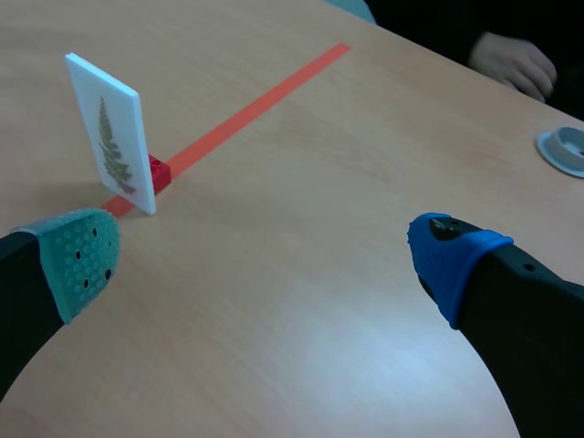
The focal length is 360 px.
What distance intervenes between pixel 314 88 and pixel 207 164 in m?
0.18

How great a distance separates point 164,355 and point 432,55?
0.53m

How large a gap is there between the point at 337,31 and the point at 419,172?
0.923 feet

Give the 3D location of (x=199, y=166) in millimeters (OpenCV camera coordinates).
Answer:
(-92, -48, 336)

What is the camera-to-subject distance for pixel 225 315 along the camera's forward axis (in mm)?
258

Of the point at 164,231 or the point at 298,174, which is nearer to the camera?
the point at 164,231

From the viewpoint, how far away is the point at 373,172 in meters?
0.37

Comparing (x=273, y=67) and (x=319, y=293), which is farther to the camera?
(x=273, y=67)

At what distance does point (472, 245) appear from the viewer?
8.6 cm

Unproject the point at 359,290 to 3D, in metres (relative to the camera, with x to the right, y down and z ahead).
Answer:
(0.050, 0.059, 0.286)

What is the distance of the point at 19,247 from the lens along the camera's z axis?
0.08 meters

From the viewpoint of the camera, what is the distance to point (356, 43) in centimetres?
51.5

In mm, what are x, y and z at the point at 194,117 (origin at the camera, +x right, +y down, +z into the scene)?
(-108, -105, 373)

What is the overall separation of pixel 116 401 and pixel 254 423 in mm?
86

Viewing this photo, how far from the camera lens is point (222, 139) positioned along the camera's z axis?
36.2 cm

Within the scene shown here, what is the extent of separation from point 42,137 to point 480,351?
38.7cm

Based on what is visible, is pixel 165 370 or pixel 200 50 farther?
pixel 200 50

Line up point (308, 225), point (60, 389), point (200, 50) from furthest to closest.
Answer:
point (200, 50) → point (308, 225) → point (60, 389)

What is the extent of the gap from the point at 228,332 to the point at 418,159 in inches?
10.58

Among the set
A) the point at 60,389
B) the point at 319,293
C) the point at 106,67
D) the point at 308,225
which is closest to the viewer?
the point at 60,389

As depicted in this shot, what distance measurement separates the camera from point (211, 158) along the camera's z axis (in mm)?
344

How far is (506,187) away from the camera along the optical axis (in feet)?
1.26

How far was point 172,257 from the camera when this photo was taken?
0.913 ft
